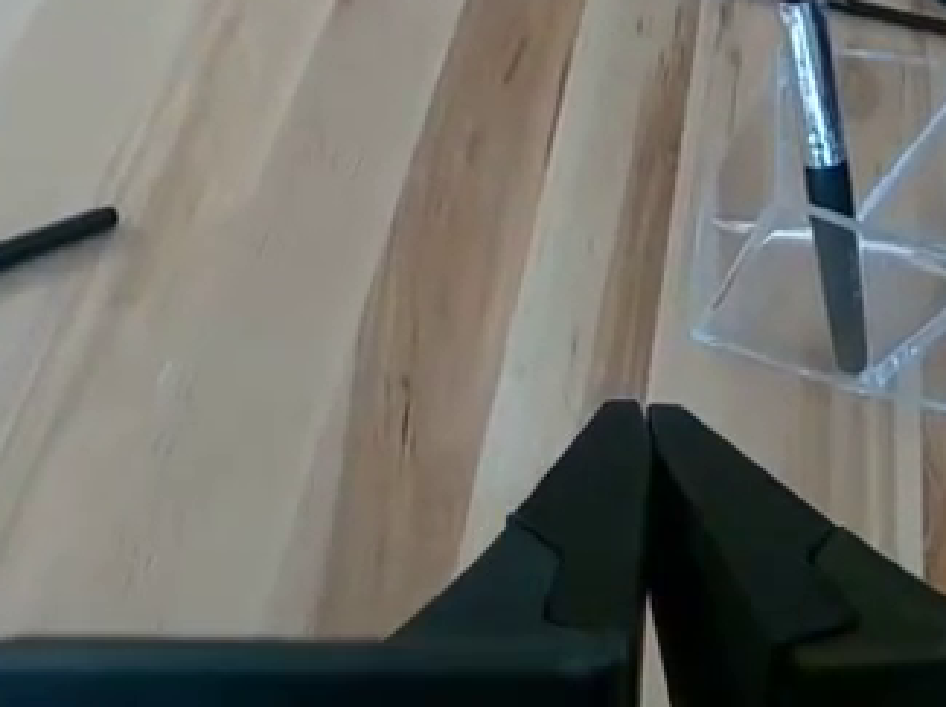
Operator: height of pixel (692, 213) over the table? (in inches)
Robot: 0.0 inches
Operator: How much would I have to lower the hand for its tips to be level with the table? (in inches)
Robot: 6.1 inches
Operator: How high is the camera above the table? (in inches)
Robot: 10.1 inches
